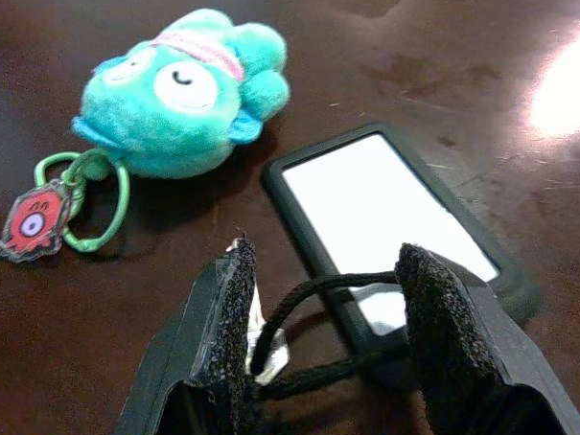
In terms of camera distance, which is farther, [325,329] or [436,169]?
[436,169]

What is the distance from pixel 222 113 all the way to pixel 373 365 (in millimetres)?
108

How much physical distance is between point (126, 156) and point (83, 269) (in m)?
0.047

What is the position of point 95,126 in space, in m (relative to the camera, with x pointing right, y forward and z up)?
(-0.073, 0.143, 0.034)

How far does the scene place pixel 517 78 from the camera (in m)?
0.212

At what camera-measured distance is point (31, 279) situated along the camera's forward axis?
0.147m

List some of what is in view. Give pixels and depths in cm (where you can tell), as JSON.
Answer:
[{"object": "black cord", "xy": [304, 294]}, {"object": "black-framed card holder", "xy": [386, 214], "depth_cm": 15.4}]

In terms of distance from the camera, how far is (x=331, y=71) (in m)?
0.218

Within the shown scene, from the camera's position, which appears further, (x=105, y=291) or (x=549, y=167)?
(x=549, y=167)

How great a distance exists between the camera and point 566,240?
0.491ft

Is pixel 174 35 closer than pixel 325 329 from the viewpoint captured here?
No

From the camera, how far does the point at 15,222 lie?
0.155m

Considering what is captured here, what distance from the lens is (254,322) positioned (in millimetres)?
128

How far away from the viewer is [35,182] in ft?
0.563

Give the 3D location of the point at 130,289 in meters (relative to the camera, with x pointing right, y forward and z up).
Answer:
(-0.060, 0.143, -0.027)

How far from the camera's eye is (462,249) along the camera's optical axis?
14.3 centimetres

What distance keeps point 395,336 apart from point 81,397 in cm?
10.3

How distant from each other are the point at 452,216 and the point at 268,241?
7.5 cm
